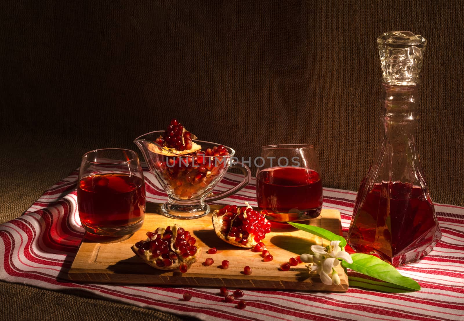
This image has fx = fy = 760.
Which of these is closer to the viewer: the glass gravy boat or the pomegranate piece at pixel 167,249? Tell me briefly. -> The pomegranate piece is closest.
Looking at the glass of pomegranate juice at pixel 111,193, how wide is it in cm? Tell me briefly. -> Roughly 8.1 centimetres.
Does the second glass of juice at pixel 288,182 measure less than 5.5 centimetres from side to side? True or false? -> False.
